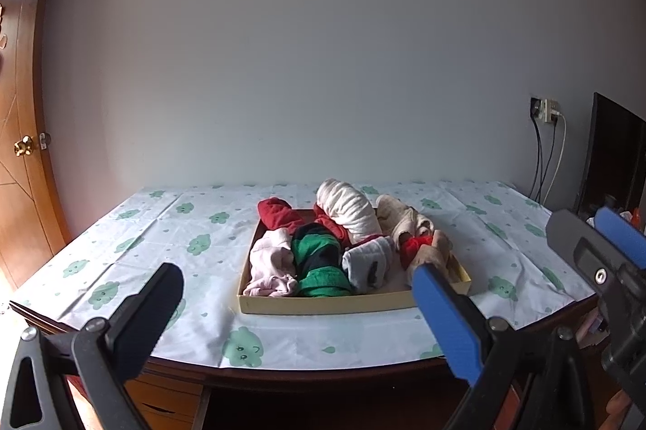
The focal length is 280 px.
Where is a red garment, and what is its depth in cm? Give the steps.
Pixel: (275, 213)
Opposite edges: (266, 226), (290, 206)
Apparent size = √((290 − 266)² + (226 − 206)²) = 31 px
Real size ≈ 5.3 cm
Distance from the camera = focal length × real size ÷ apparent size = 280 × 5.3 ÷ 31 = 47.9 cm
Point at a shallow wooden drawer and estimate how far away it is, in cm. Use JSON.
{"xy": [164, 407], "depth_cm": 28.7}
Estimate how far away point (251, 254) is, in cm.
38.4
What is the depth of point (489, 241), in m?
0.432
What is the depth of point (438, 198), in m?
0.645
